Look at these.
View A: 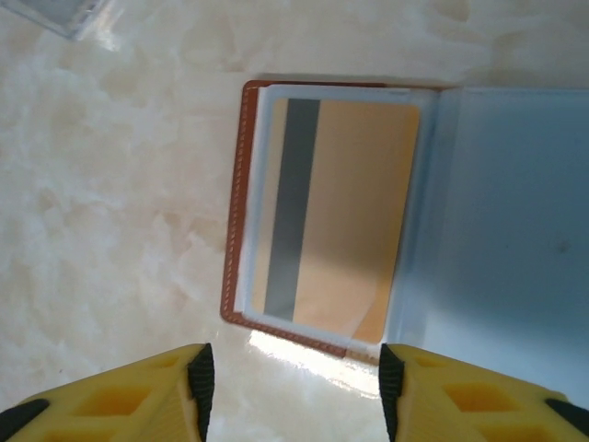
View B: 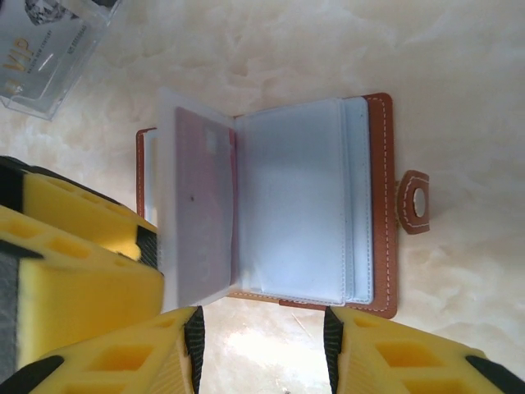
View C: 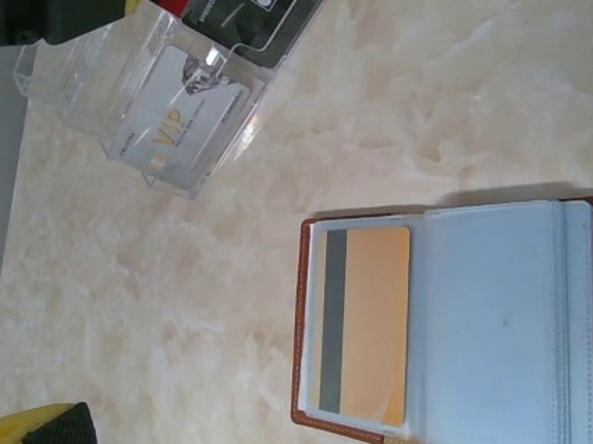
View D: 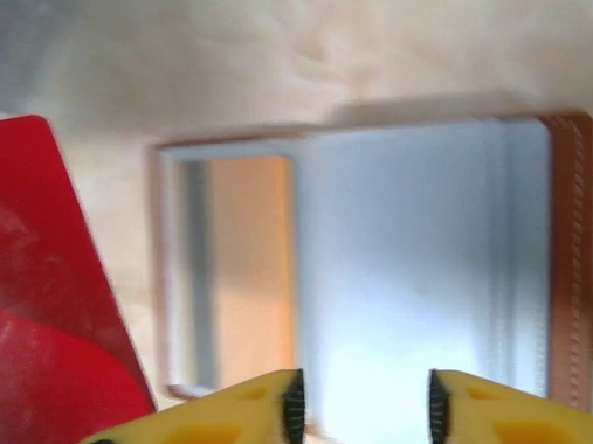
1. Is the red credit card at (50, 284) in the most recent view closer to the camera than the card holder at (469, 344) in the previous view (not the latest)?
yes
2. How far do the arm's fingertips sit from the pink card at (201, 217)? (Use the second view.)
roughly 2.8 inches
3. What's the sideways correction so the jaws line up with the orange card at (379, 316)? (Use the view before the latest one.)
right by 0.4 inches
